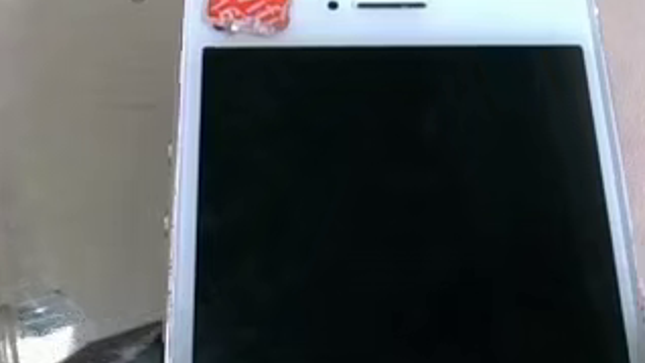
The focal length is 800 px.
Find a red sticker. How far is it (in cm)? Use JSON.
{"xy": [252, 3], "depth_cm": 10.4}
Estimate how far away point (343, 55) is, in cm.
10.4
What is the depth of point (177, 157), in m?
0.098
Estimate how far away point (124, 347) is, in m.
0.087
